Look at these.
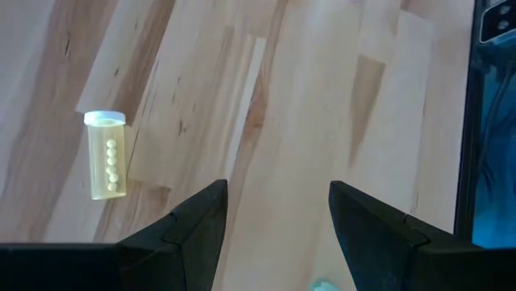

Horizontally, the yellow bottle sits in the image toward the left.
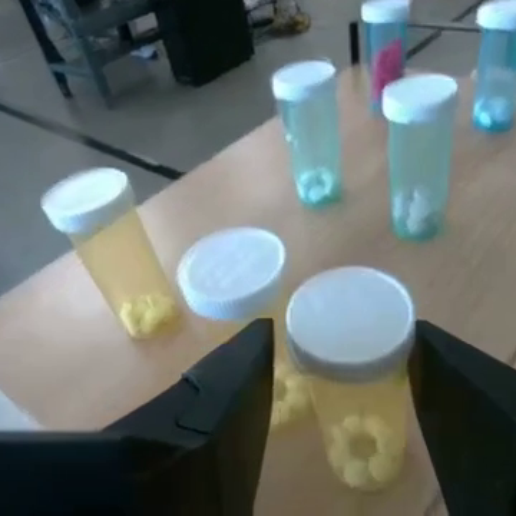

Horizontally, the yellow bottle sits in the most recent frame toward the right.
